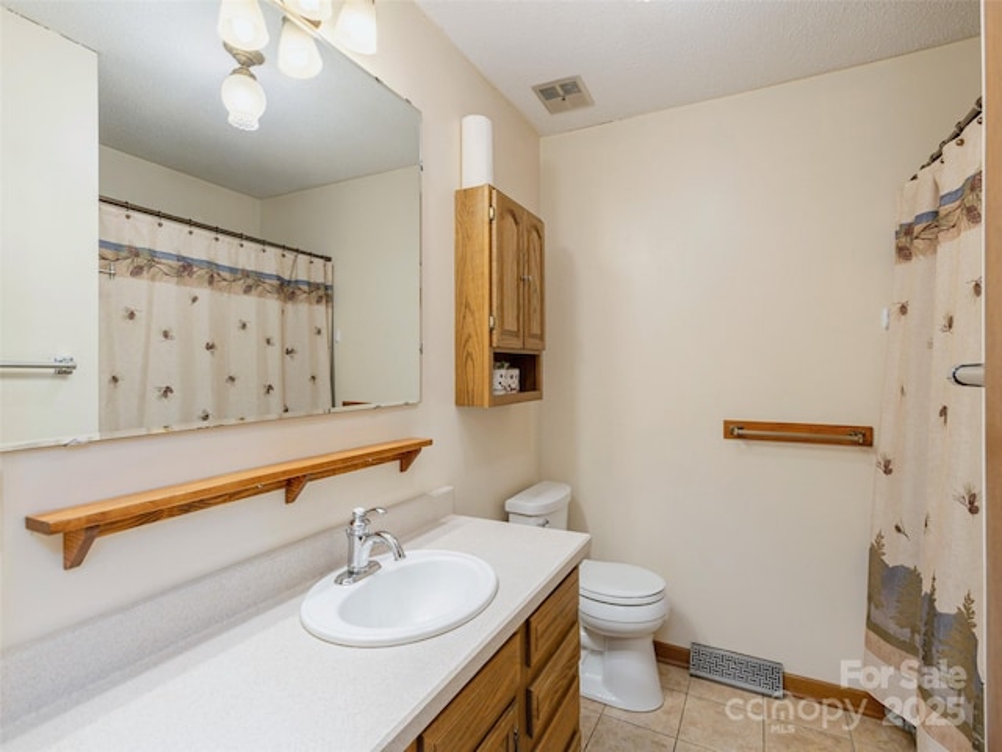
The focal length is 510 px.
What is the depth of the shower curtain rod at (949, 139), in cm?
134.2
